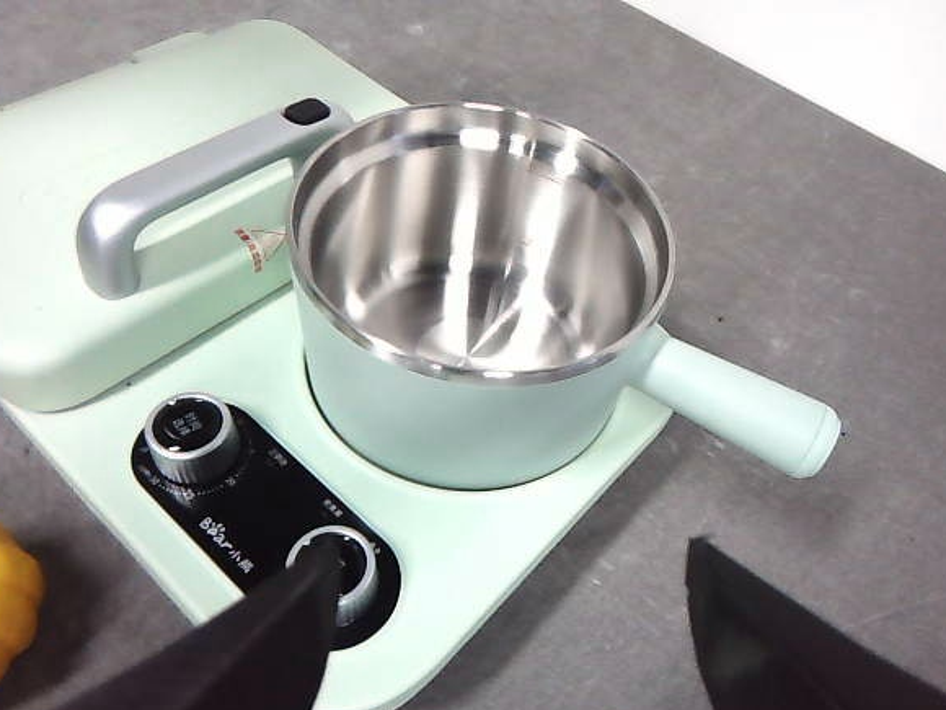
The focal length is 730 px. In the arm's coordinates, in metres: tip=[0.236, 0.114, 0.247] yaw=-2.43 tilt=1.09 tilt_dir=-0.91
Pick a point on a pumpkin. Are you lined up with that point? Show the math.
Pumpkin: at (7, 572)
Where the gripper would land, going straight down: below the picture
Gap right in the picture ≈ -0.181 m
Gap up in the picture ≈ 0.075 m
Picture right, in the arm's axes = (cos(yaw), sin(yaw)) = (cos(-2.43), sin(-2.43)) = (-0.757, -0.653)
Picture up, in the arm's axes = (-sin(yaw), cos(yaw)) = (0.653, -0.757)
Move = gap right * picture right + gap up * picture up = -0.181 * (-0.757, -0.653) + 0.075 * (0.653, -0.757) = (0.186, 0.061) m
Goal = tip + move = (0.236, 0.114) + (0.186, 0.061) = (0.422, 0.175) m
Length of the move = sqrt(0.186^2 + 0.061^2) = 0.196 m
Lined up (within 0.02 m)? 0.196 >= 0.02, so no
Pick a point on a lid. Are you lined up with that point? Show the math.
Lid: at (59, 343)
Where the gripper would land, going straight down: below the picture
Gap right in the picture ≈ -0.173 m
Gap up in the picture ≈ 0.149 m
Picture right, in the arm's axes = (cos(yaw), sin(yaw)) = (cos(-2.43), sin(-2.43)) = (-0.757, -0.653)
Picture up, in the arm's axes = (-sin(yaw), cos(yaw)) = (0.653, -0.757)
Move = gap right * picture right + gap up * picture up = -0.173 * (-0.757, -0.653) + 0.149 * (0.653, -0.757) = (0.228, 0.000) m
Goal = tip + move = (0.236, 0.114) + (0.228, 0.000) = (0.464, 0.114) m
Length of the move = sqrt(0.228^2 + 0.000^2) = 0.228 m
Lined up (within 0.02 m)? 0.228 >= 0.02, so no
